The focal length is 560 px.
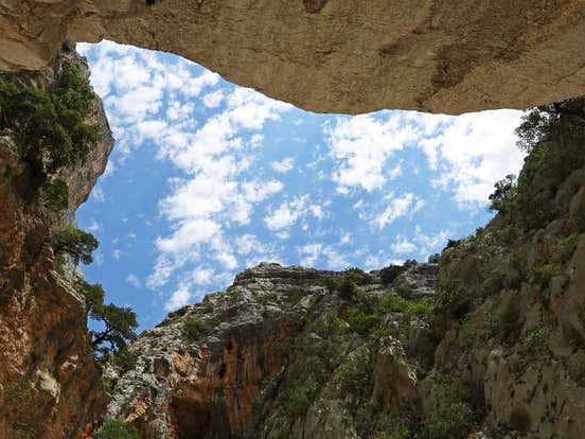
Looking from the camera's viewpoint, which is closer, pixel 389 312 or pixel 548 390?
pixel 548 390

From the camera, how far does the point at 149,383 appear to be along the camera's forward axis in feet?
146

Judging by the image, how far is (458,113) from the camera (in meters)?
6.71

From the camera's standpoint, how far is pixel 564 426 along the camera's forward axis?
1552cm

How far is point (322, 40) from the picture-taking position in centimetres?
547

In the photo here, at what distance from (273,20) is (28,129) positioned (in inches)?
728

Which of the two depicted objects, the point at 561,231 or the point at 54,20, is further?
the point at 561,231

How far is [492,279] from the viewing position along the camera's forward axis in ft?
76.8

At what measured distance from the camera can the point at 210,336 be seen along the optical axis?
176 ft

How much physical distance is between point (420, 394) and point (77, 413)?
14.0 m

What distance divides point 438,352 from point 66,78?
2224 centimetres

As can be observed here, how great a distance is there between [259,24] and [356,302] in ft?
139

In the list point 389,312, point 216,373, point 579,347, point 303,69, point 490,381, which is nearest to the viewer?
point 303,69

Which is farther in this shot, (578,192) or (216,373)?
(216,373)

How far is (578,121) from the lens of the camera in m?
23.6

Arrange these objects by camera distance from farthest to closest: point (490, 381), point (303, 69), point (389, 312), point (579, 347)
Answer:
point (389, 312) > point (490, 381) > point (579, 347) > point (303, 69)

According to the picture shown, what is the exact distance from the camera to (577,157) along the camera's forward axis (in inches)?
940

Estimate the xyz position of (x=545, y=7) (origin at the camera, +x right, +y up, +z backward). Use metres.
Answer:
(2.24, 1.88, -5.14)

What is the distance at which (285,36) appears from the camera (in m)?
5.39

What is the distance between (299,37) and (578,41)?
8.62ft

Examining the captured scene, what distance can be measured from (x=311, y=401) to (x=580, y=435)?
72.9 ft

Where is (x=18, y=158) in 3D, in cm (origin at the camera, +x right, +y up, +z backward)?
(-896, 199, -1796)

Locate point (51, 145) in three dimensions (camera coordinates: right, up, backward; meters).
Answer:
(-9.35, 2.84, -21.36)
